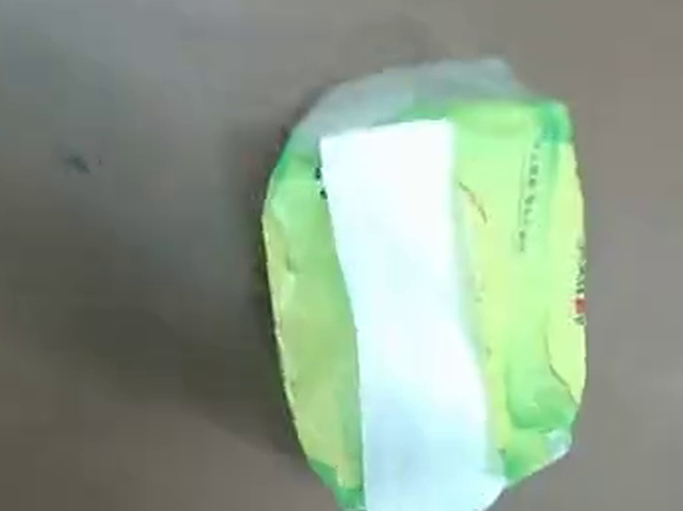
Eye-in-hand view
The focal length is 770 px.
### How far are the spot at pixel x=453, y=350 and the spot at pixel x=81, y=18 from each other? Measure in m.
About 0.149 m, straight-line.

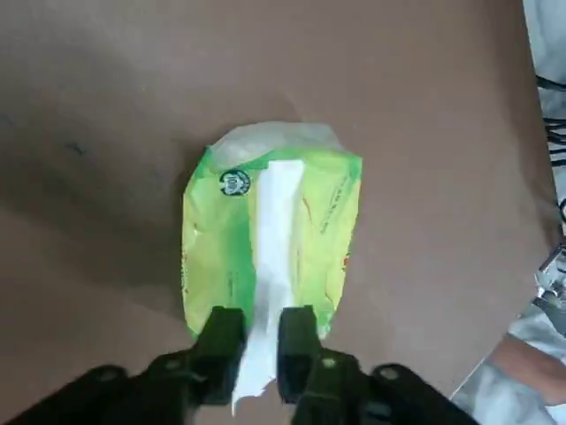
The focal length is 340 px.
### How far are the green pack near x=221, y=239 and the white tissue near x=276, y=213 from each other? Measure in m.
About 0.040 m, straight-line.

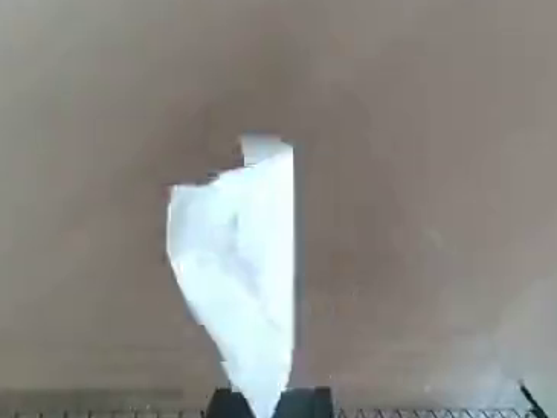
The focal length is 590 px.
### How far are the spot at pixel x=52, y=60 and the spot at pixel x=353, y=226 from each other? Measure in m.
About 0.173 m, straight-line.

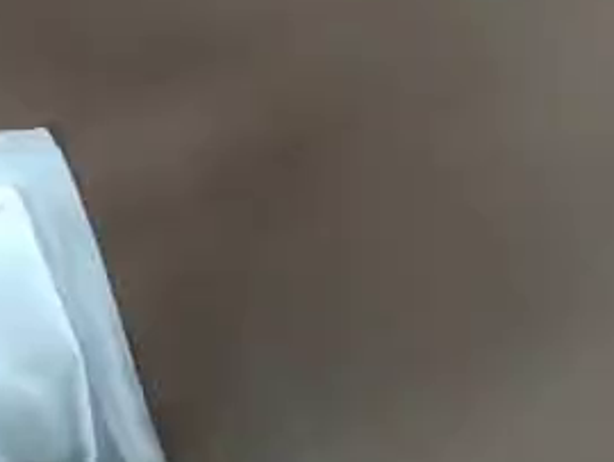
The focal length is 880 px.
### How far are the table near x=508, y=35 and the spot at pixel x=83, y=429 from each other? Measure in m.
About 0.099 m, straight-line.

